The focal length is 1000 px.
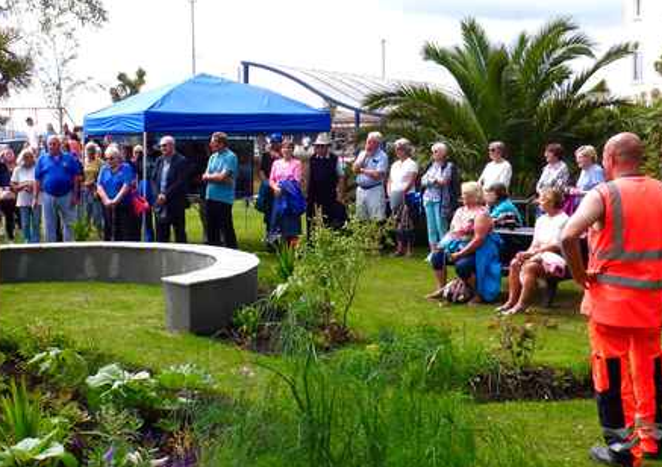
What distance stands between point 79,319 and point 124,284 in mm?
2790

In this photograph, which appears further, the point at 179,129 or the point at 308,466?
the point at 179,129

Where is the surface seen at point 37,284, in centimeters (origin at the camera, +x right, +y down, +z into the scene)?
(-374, 65, 1270)

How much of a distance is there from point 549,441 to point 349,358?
10.3 feet

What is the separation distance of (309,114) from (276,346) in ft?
44.9

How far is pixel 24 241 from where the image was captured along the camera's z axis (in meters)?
16.9

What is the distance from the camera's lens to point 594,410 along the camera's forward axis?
6.67 m

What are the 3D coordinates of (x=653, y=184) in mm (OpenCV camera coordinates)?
(1735, -264, 5439)

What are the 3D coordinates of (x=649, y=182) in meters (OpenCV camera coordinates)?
(1.71, -0.27, 5.44)

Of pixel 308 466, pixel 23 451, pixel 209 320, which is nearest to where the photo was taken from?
pixel 308 466

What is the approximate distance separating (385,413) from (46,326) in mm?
5363

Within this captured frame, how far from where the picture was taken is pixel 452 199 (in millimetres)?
14605

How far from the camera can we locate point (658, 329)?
5414 mm

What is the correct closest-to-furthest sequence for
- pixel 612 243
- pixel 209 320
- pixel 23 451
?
pixel 23 451 < pixel 612 243 < pixel 209 320

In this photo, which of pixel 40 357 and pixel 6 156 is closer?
pixel 40 357

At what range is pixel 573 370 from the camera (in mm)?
7591

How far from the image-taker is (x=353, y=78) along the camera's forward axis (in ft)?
107

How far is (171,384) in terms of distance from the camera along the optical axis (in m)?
5.80

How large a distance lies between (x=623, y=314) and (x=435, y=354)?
91.6 inches

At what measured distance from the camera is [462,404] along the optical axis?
3059 mm

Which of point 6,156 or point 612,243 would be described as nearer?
point 612,243

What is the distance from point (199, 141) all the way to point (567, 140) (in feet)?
22.7

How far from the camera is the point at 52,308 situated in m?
10.6
